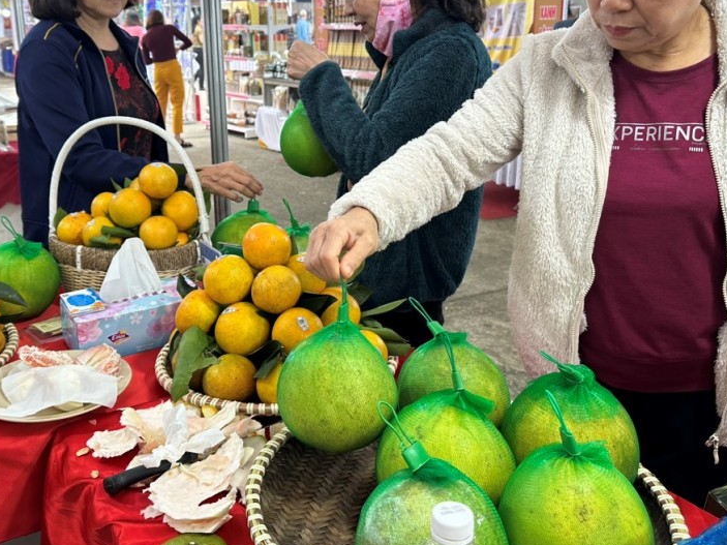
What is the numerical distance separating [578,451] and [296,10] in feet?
41.4

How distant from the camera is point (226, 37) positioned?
1237cm

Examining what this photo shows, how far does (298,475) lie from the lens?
0.99m

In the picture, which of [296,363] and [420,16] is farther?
[420,16]

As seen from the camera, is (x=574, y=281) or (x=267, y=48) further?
(x=267, y=48)

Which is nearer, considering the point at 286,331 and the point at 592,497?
the point at 592,497

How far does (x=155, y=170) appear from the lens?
1.69 metres

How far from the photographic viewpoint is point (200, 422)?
114 centimetres

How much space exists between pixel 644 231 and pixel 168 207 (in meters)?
1.06

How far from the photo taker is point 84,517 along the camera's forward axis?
43.5 inches

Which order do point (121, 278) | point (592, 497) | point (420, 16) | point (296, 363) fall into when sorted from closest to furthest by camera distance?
point (592, 497)
point (296, 363)
point (121, 278)
point (420, 16)

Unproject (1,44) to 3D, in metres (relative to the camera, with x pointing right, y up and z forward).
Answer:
(-10.81, 6.79, 20.03)

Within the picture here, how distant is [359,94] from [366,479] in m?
7.49

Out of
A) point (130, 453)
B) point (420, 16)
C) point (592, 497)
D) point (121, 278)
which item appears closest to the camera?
point (592, 497)

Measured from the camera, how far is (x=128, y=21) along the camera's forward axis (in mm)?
11194

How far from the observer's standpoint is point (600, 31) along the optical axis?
1.27m

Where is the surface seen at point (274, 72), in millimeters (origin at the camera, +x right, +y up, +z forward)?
(-1310, 2935, 10209)

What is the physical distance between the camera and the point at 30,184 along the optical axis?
213cm

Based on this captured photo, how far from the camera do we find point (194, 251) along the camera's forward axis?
5.63ft

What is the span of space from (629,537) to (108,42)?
2.03 meters

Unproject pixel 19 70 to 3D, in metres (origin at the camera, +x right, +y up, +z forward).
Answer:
(-1.02, 0.59, 1.98)

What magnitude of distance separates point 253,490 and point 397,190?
552 mm

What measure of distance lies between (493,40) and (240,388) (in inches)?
243
